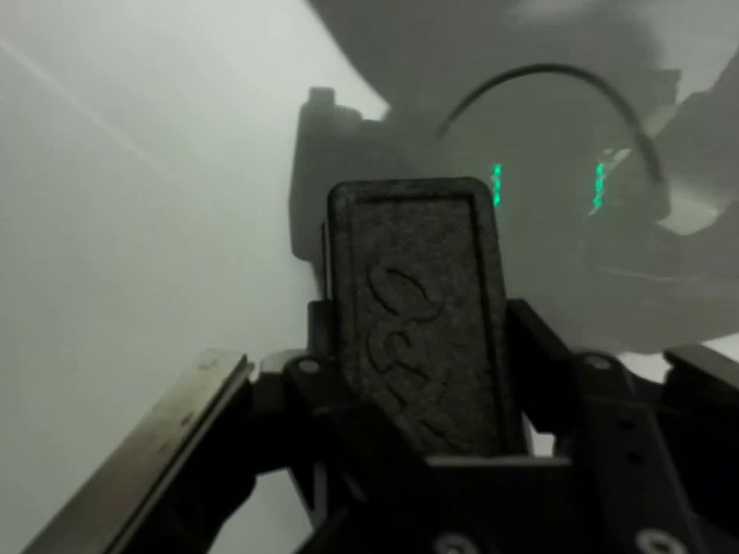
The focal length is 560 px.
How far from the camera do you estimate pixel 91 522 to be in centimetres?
7.7

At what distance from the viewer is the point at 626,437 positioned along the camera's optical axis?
3.85 inches

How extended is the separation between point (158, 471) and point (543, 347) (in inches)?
3.68

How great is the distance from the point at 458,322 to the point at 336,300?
0.111 ft

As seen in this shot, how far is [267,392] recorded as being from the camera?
0.393ft

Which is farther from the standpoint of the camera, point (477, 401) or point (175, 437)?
point (477, 401)

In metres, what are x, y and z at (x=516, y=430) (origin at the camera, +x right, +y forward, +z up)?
(0.037, 0.148, -0.039)

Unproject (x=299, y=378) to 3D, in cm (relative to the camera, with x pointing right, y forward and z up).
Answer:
(-1.5, 11.7, -2.1)

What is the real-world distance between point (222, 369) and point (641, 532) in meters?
0.077

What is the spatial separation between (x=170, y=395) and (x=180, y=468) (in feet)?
0.072

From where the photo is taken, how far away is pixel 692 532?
76 mm

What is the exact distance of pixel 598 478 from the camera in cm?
8.6

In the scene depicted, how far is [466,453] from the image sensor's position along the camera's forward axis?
145mm

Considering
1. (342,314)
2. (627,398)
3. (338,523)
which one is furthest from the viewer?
(342,314)

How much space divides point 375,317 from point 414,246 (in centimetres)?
2.5

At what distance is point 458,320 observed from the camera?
6.21 inches

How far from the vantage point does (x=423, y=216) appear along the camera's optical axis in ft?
0.549

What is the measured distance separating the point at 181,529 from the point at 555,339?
99 millimetres

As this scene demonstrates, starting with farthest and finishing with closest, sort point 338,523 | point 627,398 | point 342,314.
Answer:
point 342,314 > point 627,398 > point 338,523

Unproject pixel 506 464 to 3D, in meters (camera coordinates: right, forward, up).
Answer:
(0.023, 0.099, -0.032)

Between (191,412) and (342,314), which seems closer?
(191,412)

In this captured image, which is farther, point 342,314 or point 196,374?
point 342,314

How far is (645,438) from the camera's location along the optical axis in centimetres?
9.8
